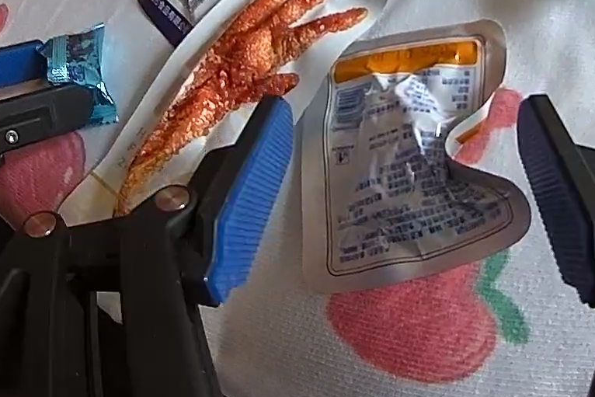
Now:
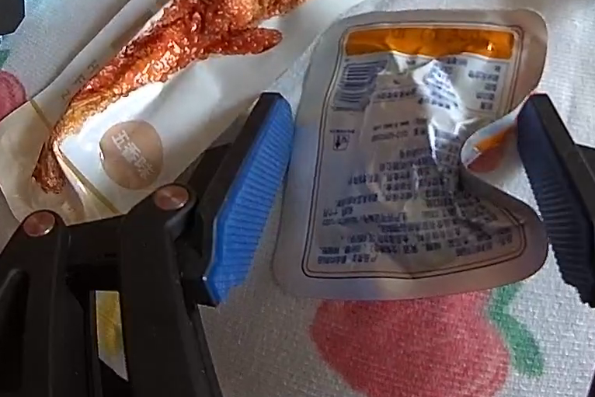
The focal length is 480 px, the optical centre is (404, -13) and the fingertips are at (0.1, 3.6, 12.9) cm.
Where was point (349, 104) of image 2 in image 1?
[345, 124]
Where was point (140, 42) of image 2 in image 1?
[179, 105]
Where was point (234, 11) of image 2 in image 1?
[254, 63]
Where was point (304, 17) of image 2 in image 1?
[314, 57]
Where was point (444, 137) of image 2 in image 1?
[429, 136]
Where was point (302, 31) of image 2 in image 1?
[313, 70]
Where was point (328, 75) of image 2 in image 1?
[323, 103]
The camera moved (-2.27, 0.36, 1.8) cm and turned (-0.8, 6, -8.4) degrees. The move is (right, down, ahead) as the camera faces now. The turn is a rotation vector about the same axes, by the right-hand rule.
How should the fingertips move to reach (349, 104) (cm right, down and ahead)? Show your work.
Match in image 1: (345, 124)
Lens distortion: small
Corrected for the turn = (345, 124) rotated by (0.8, -6, 8.4) degrees = (274, 106)
Parallax in x = 274 − 349 = -75 px
Pixels from centre = 274 − 404 = -130 px
Depth = (focal length × move right − pixels from centre × move ahead) ÷ parallax = (480 × (-2.27) − (-130) × 1.8) ÷ (-75) = (-1089.6 − (-234)) ÷ (-75) = -855.6 ÷ (-75) = 11.4 cm
Right of the camera = (x − centre x) × depth ÷ focal length = (349 − 404) × 11.4 ÷ 480 = -1.3 cm
Down from the camera = (y − centre y) × depth ÷ focal length = (104 − (-13)) × 11.4 ÷ 480 = 2.8 cm
From the fingertips = (right, down, depth) − fingertips = (-1.3, 2.8, 11.4) − (0.1, 3.6, 12.9) = (-1.4, -0.8, -1.5) cm
If I closed now, would that point be between the fingertips? maybe
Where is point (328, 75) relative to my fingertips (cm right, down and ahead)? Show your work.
Match in image 1: (323, 103)
Lens distortion: small
Corrected for the turn = (323, 103) rotated by (0.8, -6, 8.4) degrees = (255, 82)
Parallax in x = 255 − 328 = -73 px
Pixels from centre = 255 − 404 = -149 px
Depth = (focal length × move right − pixels from centre × move ahead) ÷ parallax = (480 × (-2.27) − (-149) × 1.8) ÷ (-73) = (-1089.6 − (-268.2)) ÷ (-73) = -821.4 ÷ (-73) = 11.3 cm
Right of the camera = (x − centre x) × depth ÷ focal length = (328 − 404) × 11.3 ÷ 480 = -1.8 cm
Down from the camera = (y − centre y) × depth ÷ focal length = (75 − (-13)) × 11.3 ÷ 480 = 2.1 cm
From the fingertips = (right, down, depth) − fingertips = (-1.8, 2.1, 11.3) − (0.1, 3.6, 12.9) = (-1.9, -1.5, -1.6) cm
If I closed now, would that point be between the fingertips? no
